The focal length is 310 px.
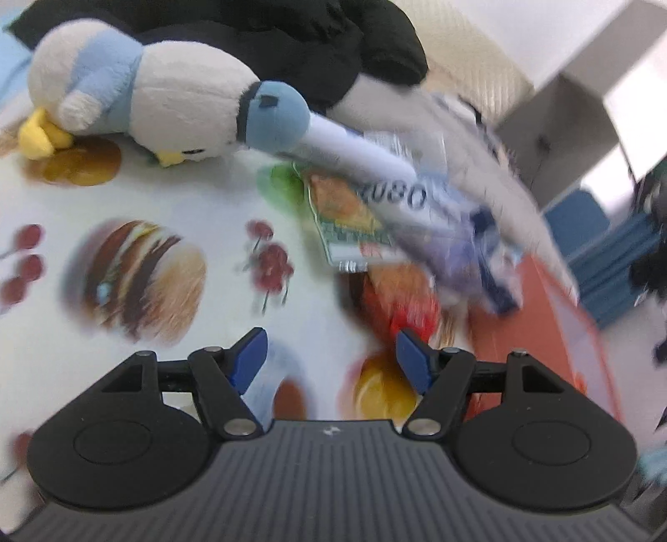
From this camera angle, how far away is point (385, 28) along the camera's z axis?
0.487 metres

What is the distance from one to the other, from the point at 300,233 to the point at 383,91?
370 millimetres

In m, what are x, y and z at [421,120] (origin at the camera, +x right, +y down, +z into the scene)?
(0.169, -0.270, 0.537)

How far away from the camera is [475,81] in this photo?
4.883 ft

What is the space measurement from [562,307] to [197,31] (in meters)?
0.693

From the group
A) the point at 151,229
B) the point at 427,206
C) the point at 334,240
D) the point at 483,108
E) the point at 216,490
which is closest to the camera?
the point at 216,490

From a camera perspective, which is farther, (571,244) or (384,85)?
(571,244)

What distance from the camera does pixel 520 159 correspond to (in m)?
1.821

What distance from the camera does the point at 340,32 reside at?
1.551ft

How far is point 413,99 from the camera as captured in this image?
0.559m

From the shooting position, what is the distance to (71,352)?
130mm

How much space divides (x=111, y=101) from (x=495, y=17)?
203.5 cm

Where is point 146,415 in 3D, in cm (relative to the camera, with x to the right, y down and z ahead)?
(-4.4, 3.6, 5.7)

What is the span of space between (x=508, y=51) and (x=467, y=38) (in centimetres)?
32.2

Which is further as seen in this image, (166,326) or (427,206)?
(427,206)

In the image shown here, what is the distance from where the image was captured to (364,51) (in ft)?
1.595

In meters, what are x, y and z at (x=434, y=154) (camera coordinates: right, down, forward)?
(0.164, -0.174, 0.464)

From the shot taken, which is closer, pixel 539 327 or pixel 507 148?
pixel 539 327

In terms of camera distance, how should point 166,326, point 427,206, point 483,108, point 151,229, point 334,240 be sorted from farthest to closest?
point 483,108 > point 427,206 > point 334,240 > point 151,229 > point 166,326

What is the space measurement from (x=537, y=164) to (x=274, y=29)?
2.084 m

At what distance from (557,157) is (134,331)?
2.306m

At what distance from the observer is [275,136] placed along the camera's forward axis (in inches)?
9.40

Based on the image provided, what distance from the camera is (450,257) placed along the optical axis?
1.068 ft
